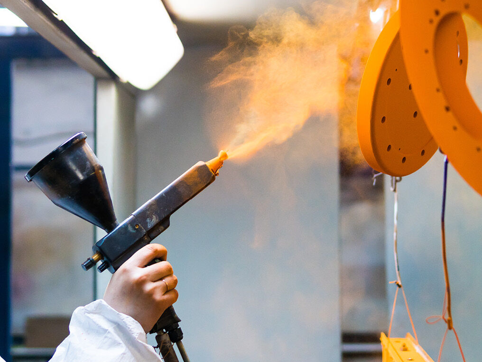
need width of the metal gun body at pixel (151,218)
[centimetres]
3.8
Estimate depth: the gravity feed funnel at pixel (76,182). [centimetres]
44.9
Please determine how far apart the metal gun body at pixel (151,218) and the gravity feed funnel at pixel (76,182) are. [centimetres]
8.9
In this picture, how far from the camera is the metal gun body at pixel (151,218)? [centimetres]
47.5
